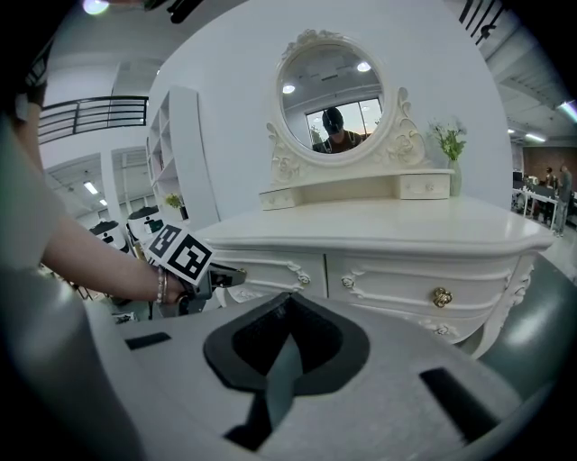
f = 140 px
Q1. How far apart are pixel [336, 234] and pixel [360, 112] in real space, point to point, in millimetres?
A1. 561 mm

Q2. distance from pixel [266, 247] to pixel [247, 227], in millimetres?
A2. 142 mm

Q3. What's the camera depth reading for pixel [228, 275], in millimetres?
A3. 243 mm

